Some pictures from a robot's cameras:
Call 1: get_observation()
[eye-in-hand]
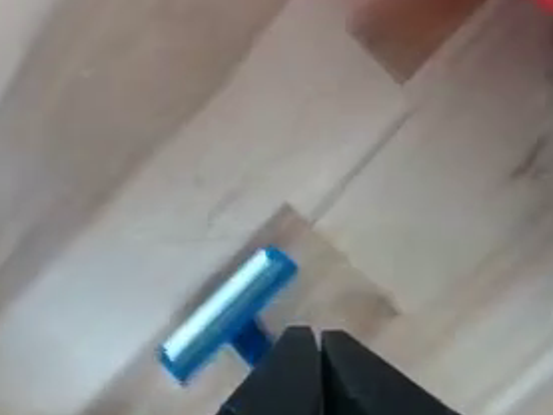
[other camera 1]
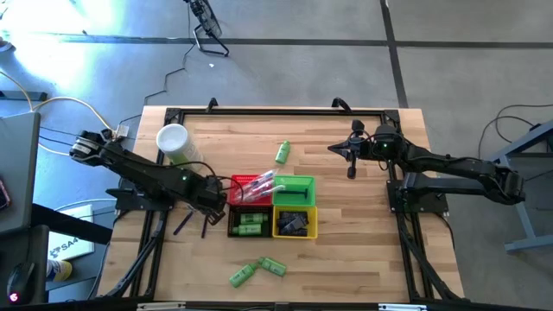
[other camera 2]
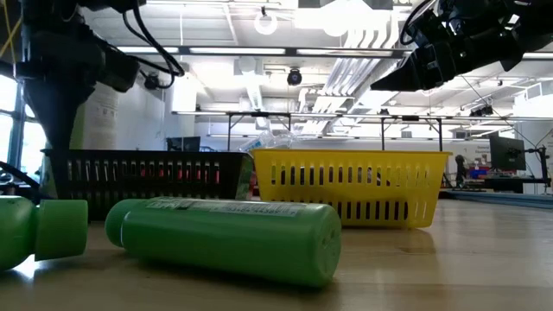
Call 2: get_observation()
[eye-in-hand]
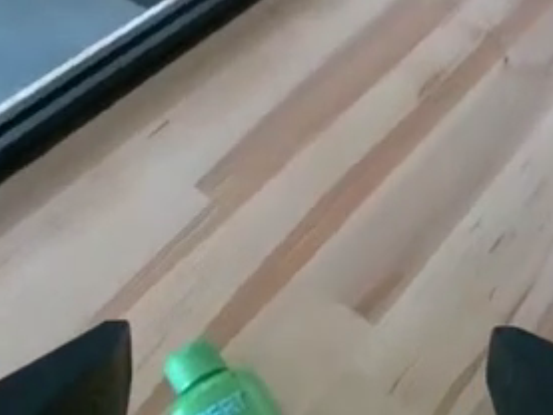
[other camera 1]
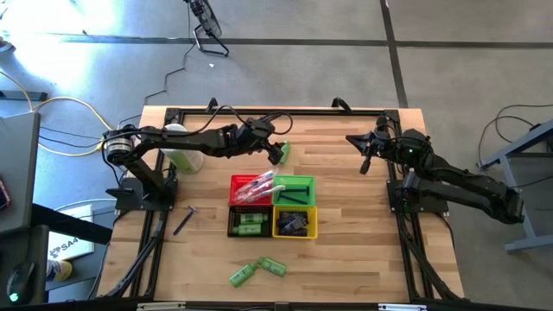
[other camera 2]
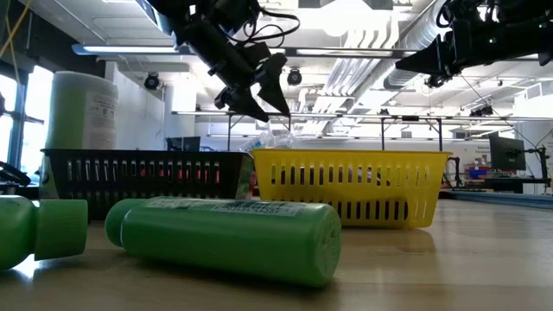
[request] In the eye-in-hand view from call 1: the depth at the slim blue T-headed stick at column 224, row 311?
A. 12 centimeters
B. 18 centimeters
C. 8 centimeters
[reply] B.
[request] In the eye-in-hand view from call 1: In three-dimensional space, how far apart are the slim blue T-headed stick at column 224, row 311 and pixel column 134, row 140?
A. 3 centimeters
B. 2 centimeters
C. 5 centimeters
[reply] C.
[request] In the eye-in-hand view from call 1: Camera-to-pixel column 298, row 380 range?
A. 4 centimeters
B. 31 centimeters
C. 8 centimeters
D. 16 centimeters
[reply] C.
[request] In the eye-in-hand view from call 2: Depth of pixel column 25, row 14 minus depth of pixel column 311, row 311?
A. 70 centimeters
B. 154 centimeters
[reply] B.
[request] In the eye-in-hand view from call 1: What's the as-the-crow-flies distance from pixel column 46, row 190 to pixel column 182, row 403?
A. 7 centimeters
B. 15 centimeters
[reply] A.
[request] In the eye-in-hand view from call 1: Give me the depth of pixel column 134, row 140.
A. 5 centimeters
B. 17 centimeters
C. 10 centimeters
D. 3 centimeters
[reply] B.
